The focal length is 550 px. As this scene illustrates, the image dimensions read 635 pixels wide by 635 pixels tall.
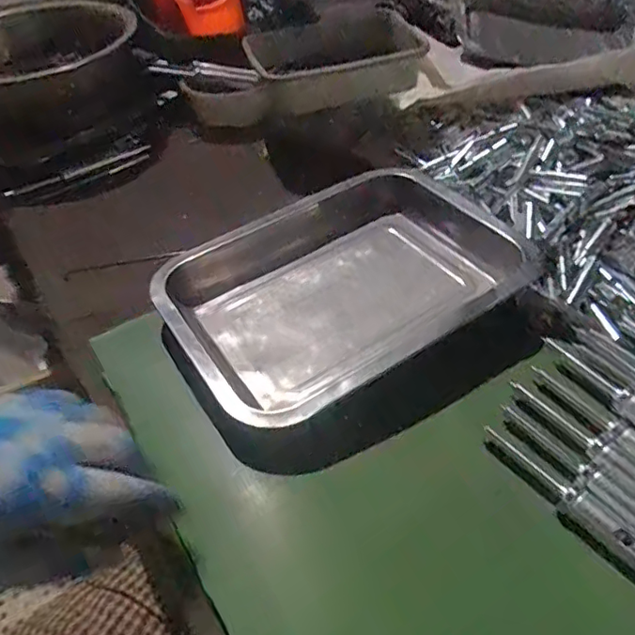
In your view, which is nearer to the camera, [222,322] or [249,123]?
[222,322]

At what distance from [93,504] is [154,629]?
0.669 feet

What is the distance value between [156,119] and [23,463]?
1.696ft

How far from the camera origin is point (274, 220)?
0.470 metres

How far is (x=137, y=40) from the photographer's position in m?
0.619

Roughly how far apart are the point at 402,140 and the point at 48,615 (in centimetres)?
54.9

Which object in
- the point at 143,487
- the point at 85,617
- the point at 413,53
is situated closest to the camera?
the point at 143,487

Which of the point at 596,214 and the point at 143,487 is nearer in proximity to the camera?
the point at 143,487

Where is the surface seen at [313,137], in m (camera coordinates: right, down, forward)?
(-0.005, -0.194, 0.595)

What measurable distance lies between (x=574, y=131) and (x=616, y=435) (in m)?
0.275

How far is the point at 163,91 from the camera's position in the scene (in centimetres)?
66.0

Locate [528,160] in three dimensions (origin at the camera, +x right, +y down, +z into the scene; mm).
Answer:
(186, -139, 486)

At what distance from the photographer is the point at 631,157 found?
45.0cm

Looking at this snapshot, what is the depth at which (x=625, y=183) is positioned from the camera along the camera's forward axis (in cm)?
44.6

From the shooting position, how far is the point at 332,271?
46.3cm

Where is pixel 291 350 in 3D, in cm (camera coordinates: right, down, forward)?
(-1.9, 2.5, 41.0)

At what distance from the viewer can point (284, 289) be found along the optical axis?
453 millimetres

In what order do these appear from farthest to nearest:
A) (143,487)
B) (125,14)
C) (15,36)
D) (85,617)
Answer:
(15,36), (125,14), (85,617), (143,487)

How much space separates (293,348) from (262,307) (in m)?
0.052

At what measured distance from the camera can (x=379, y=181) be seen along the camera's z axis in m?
0.487

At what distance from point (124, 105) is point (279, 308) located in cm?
38.0

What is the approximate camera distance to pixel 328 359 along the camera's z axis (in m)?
0.404
